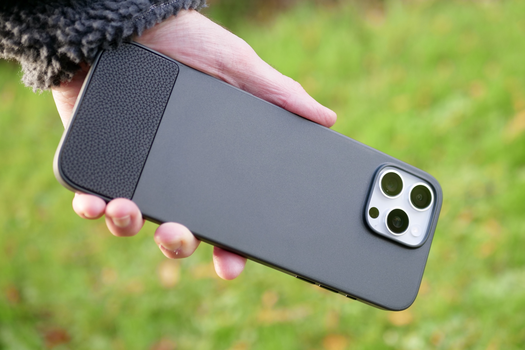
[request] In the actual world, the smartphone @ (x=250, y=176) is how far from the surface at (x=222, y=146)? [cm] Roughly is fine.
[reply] About 2cm.
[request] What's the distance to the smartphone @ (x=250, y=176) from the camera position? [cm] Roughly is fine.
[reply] About 34cm.
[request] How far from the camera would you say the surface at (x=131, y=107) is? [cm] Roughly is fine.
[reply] About 32cm.
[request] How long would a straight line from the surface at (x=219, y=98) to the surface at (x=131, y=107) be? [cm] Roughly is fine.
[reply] About 5cm.
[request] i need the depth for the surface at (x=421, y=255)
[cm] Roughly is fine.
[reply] About 36cm.
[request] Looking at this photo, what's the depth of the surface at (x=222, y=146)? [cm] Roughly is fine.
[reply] About 34cm.
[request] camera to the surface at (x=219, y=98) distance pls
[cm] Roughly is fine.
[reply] About 34cm.
